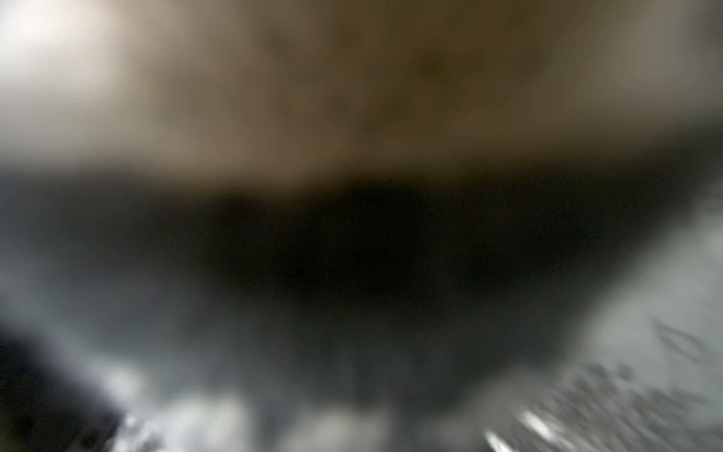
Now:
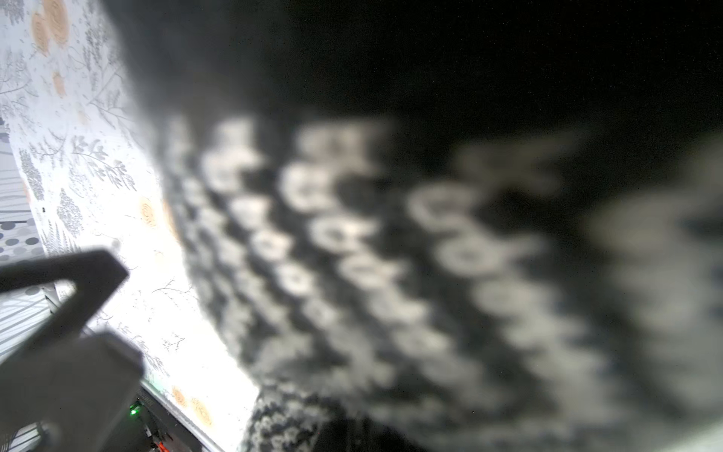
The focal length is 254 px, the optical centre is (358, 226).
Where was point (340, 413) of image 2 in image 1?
moved
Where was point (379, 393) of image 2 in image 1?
moved
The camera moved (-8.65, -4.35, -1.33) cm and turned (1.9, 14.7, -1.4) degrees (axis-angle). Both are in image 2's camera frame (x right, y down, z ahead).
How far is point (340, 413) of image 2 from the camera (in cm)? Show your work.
In image 1: it moved, so can't triangulate
Estimated depth ≈ 6.5 cm
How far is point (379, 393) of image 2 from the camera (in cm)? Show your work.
In image 1: it moved, so can't triangulate
Estimated depth ≈ 5.4 cm
